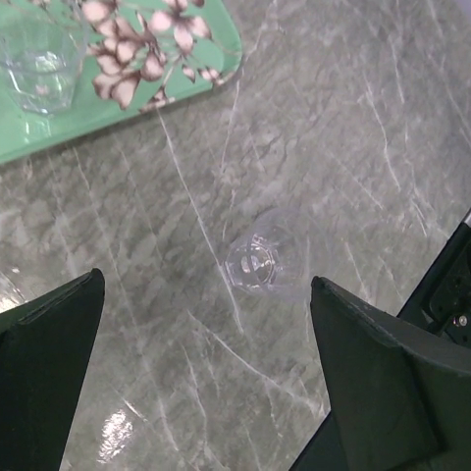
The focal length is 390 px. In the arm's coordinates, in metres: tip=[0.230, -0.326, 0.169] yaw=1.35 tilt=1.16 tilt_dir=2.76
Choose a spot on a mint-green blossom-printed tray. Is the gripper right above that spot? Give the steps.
Mint-green blossom-printed tray: pixel (158, 53)
Where the gripper would land: (144, 308)
Gap right in the picture ≈ -0.004 m
Gap up in the picture ≈ 0.213 m
Picture right, in the arm's axes = (cos(yaw), sin(yaw)) = (cos(1.35), sin(1.35)) = (0.219, 0.976)
Picture up, in the arm's axes = (-sin(yaw), cos(yaw)) = (-0.976, 0.219)
Move = gap right × picture right + gap up × picture up = -0.004 × (0.219, 0.976) + 0.213 × (-0.976, 0.219) = (-0.209, 0.043) m
Target = tip + move = (0.230, -0.326) + (-0.209, 0.043) = (0.021, -0.283) m
Distance to move = √((-0.209)² + 0.043²) = 0.213 m
Lined up (within 0.02 m)? 0.213 ≥ 0.02, so no
